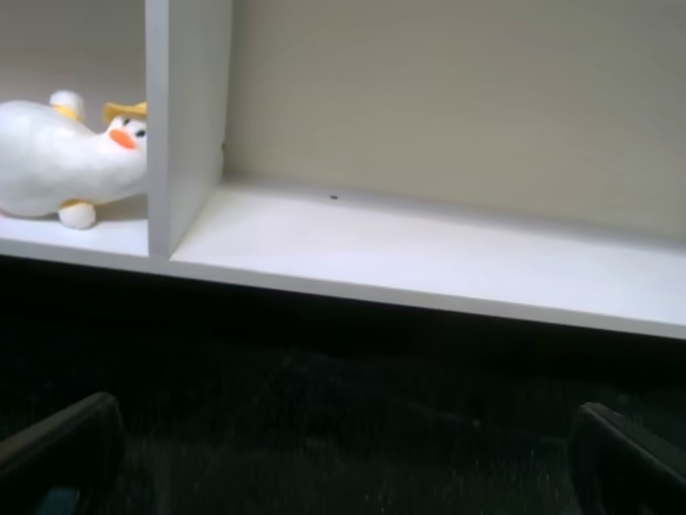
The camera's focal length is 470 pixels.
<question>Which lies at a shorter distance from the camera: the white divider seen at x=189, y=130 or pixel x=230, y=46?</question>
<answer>white divider seen at x=189, y=130</answer>
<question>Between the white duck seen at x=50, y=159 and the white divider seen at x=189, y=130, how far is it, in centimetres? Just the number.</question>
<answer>8.6</answer>
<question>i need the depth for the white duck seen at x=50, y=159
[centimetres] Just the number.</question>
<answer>29.3</answer>
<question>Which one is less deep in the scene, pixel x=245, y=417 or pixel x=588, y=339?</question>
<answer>pixel x=245, y=417</answer>
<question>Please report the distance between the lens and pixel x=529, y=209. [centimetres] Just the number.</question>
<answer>50.1</answer>
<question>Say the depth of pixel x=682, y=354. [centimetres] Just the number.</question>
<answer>46.4</answer>
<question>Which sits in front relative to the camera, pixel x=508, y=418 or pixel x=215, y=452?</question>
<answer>pixel x=215, y=452</answer>
